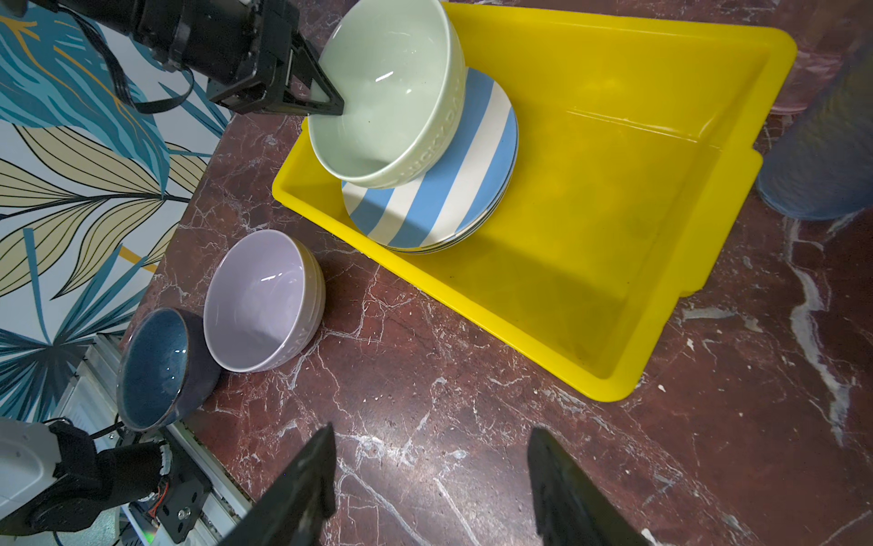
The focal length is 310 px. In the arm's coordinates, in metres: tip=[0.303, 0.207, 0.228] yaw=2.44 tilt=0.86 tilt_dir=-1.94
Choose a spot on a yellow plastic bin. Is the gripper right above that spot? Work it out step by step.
Yellow plastic bin: at (641, 99)
Going straight down, the gripper lands at: (507, 398)
Error right in the image ≈ 0.142 m
Error up in the image ≈ 0.232 m
Image right, in the arm's axes = (cos(yaw), sin(yaw)) = (cos(2.44), sin(2.44)) = (-0.764, 0.645)
Image up, in the arm's axes = (-sin(yaw), cos(yaw)) = (-0.645, -0.764)
Move = error right * image right + error up * image up = 0.142 * (-0.764, 0.645) + 0.232 * (-0.645, -0.764) = (-0.258, -0.086) m
Target = tip + move = (0.303, 0.207) + (-0.258, -0.086) = (0.045, 0.121) m
Distance to move = sqrt((-0.258)^2 + (-0.086)^2) = 0.272 m
Lined up (within 0.02 m)? 0.272 >= 0.02, so no
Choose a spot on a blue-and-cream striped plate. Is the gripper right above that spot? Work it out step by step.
Blue-and-cream striped plate: at (419, 217)
Going straight down, the gripper lands at: (507, 398)
Error right in the image ≈ -0.070 m
Error up in the image ≈ 0.166 m
Image right, in the arm's axes = (cos(yaw), sin(yaw)) = (cos(2.44), sin(2.44)) = (-0.764, 0.645)
Image up, in the arm's axes = (-sin(yaw), cos(yaw)) = (-0.645, -0.764)
Move = error right * image right + error up * image up = -0.070 * (-0.764, 0.645) + 0.166 * (-0.645, -0.764) = (-0.054, -0.172) m
Target = tip + move = (0.303, 0.207) + (-0.054, -0.172) = (0.249, 0.035) m
Distance to move = sqrt((-0.054)^2 + (-0.172)^2) = 0.180 m
Lined up (within 0.02 m)? 0.180 >= 0.02, so no
